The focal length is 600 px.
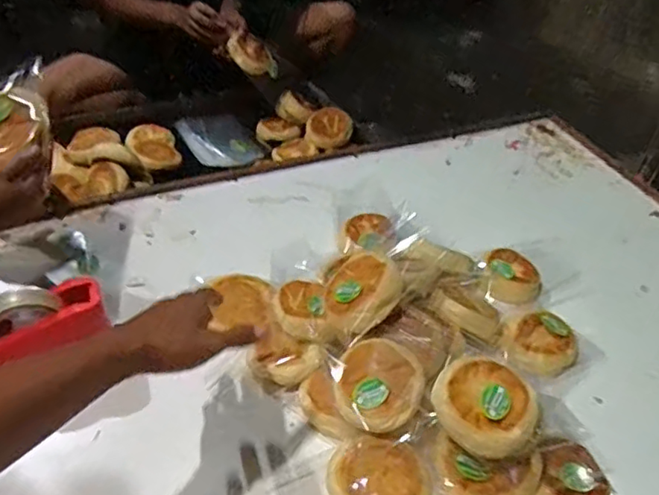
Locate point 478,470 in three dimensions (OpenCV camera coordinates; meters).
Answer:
(0.150, 0.223, 0.598)

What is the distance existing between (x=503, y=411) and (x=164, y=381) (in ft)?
1.274

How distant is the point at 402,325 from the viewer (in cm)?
68.8

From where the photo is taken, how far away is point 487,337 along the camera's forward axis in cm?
76.9

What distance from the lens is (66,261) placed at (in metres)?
0.856

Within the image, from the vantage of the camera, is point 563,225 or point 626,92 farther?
point 626,92

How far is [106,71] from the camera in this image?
134.2 cm

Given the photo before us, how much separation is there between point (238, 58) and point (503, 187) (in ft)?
2.082

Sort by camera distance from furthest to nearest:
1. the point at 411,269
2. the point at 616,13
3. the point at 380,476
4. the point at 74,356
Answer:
1. the point at 616,13
2. the point at 411,269
3. the point at 380,476
4. the point at 74,356

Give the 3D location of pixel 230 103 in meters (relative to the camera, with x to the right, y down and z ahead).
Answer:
(-0.240, -0.349, 1.453)

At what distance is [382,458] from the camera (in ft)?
2.026

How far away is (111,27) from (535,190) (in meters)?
1.025

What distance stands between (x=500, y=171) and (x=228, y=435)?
725mm

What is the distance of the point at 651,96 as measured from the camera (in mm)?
2095

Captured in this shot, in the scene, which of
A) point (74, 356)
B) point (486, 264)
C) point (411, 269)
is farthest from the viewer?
point (486, 264)

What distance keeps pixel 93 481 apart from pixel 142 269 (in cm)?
33.0

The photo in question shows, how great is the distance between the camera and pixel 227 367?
72.4cm

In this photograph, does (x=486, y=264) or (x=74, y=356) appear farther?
(x=486, y=264)

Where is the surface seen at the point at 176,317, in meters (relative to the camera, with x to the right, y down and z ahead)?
(-0.128, 0.059, 0.497)

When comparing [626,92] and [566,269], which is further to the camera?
[626,92]

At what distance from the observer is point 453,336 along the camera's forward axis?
738mm

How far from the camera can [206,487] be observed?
2.020 ft

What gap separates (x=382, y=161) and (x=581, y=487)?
0.664 m
